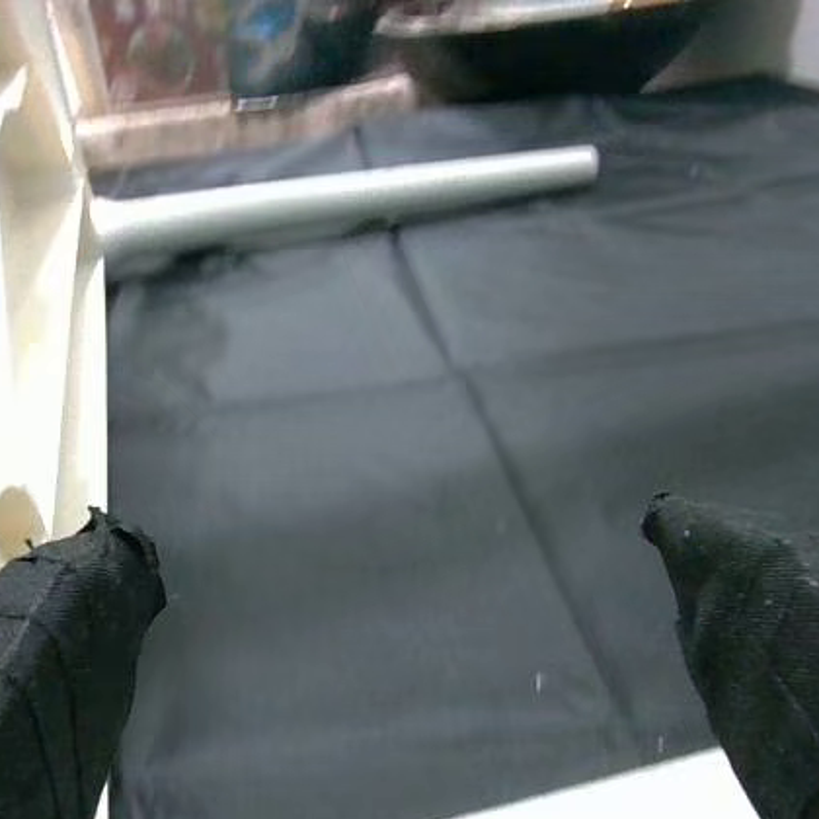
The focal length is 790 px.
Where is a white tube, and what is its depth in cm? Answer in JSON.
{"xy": [348, 199], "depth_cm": 54.6}
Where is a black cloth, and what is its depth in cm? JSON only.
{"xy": [394, 443], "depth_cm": 32.6}
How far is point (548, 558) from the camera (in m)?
0.256
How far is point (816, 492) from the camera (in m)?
0.265
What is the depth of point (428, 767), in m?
0.197
